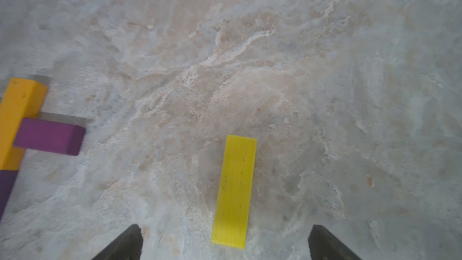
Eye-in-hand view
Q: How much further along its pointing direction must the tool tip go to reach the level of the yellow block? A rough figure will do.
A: 2 inches
